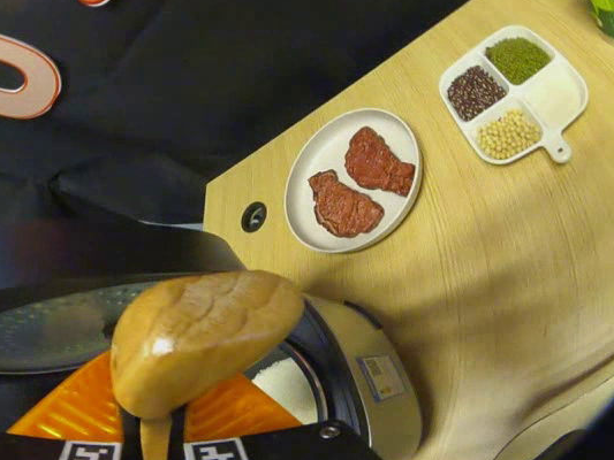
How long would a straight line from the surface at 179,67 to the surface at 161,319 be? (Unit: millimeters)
About 555 mm apart.
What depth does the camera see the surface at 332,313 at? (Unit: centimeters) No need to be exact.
Roughly 27 cm from the viewpoint.
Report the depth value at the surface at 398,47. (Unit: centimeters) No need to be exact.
Around 55 cm.
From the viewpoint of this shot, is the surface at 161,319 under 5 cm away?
no
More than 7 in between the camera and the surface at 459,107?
yes
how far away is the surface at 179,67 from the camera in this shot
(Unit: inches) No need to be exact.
The camera is 20 in from the surface at 179,67.
